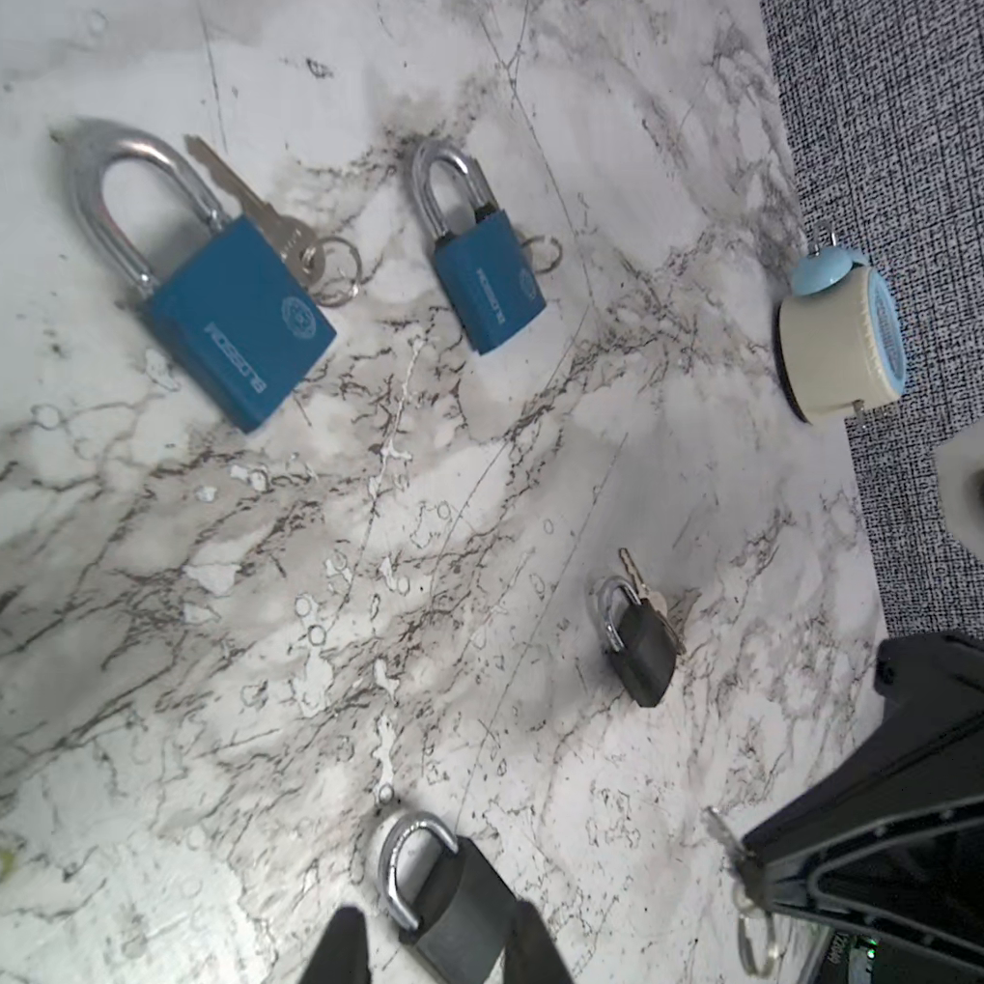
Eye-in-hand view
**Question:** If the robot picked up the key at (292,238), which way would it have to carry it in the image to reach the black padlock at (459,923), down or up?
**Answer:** down

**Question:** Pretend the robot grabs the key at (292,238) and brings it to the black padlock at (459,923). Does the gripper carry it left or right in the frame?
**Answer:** right

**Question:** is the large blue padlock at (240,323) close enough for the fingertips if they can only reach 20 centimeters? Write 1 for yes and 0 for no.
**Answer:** 1

